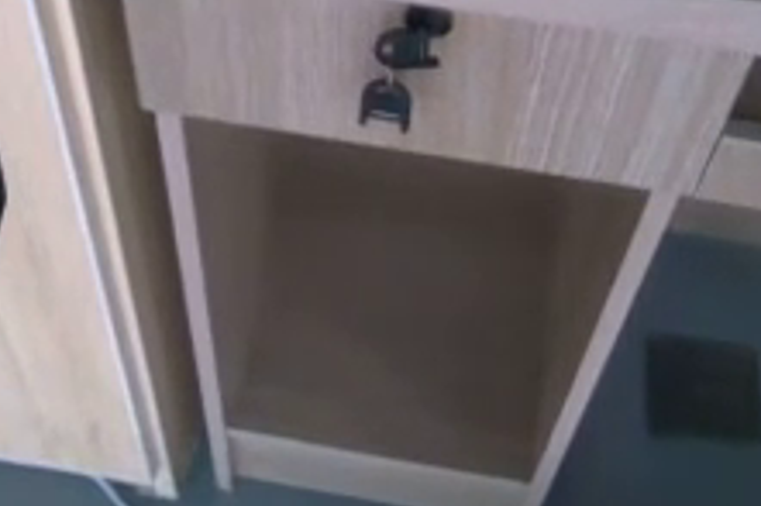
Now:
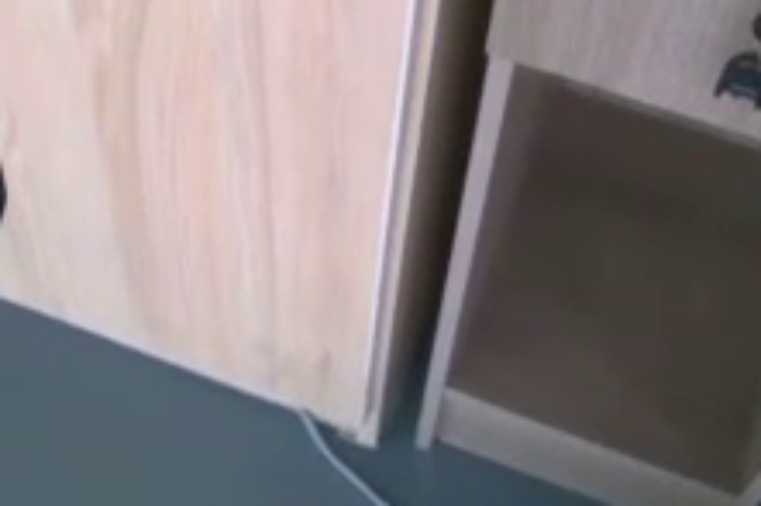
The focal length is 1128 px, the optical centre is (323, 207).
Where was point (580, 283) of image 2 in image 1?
[352, 296]
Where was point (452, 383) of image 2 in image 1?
[234, 424]
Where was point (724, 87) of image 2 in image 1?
[367, 113]
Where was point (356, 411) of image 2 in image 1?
[141, 468]
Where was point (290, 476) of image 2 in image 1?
out of view
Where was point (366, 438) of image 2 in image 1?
[165, 491]
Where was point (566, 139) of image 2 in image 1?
[322, 150]
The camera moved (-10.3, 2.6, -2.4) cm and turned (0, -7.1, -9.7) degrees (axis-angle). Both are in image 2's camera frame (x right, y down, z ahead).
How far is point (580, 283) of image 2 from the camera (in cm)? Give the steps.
Same point in image 1: (352, 296)
Lens distortion: small
Corrected for the turn = (352, 296) rotated by (0, 7.1, 9.7) degrees = (477, 312)
Shift in x = 477 − 580 = -103 px
Pixels from centre = 477 − 323 = 154 px
Depth = (focal length × move right − pixels from centre × move ahead) ÷ shift = (1128 × (-10.3) − 154 × (-2.4)) ÷ (-103) = (-11618.4 − (-369.6)) ÷ (-103) = -11248.8 ÷ (-103) = 109.2 cm
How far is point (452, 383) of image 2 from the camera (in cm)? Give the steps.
Same point in image 1: (234, 424)
Lens distortion: small
Corrected for the turn = (234, 424) rotated by (0, 7.1, 9.7) degrees = (338, 417)
Shift in x = 338 − 452 = -114 px
Pixels from centre = 338 − 323 = 15 px
Depth = (focal length × move right − pixels from centre × move ahead) ÷ shift = (1128 × (-10.3) − 15 × (-2.4)) ÷ (-114) = (-11618.4 − (-36)) ÷ (-114) = -11582.4 ÷ (-114) = 101.6 cm
